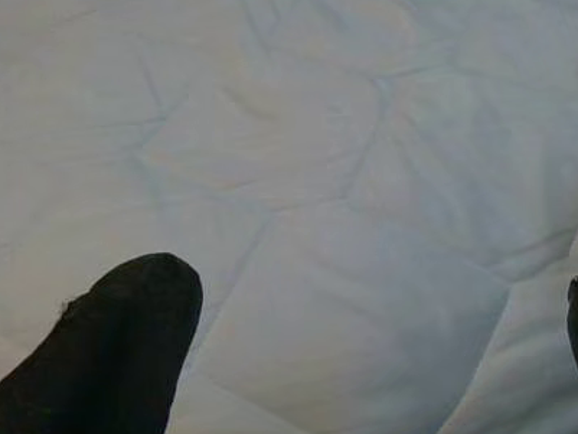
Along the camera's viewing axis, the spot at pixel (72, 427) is 2.4 in out.
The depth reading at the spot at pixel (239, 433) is 9.9 in.
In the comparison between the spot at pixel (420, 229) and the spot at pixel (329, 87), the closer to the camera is the spot at pixel (420, 229).
